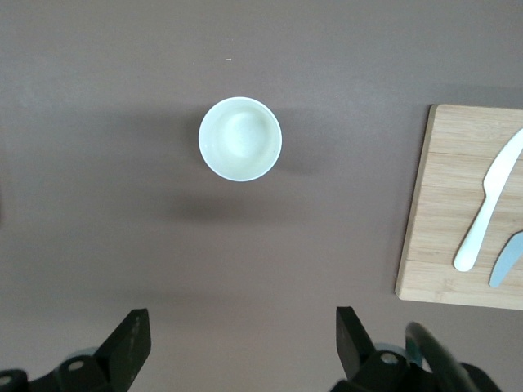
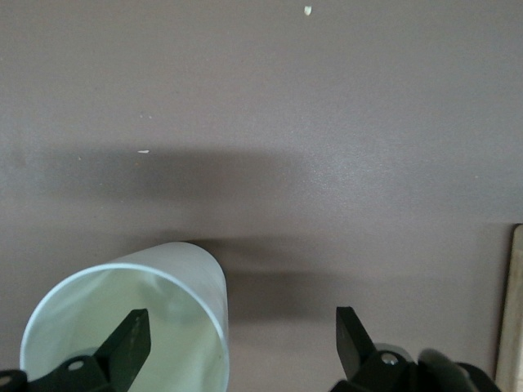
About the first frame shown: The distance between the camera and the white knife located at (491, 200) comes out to 35.6 centimetres.
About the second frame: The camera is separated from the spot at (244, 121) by 18.7 centimetres.
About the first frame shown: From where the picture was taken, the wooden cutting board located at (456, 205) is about 36.1 centimetres away.
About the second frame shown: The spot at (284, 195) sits 19.0 centimetres from the camera.
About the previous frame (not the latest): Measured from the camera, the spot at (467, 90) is 34.4 centimetres away.
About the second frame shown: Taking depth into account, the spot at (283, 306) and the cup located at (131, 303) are 9.3 centimetres apart.
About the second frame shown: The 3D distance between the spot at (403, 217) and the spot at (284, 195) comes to 7.4 centimetres.
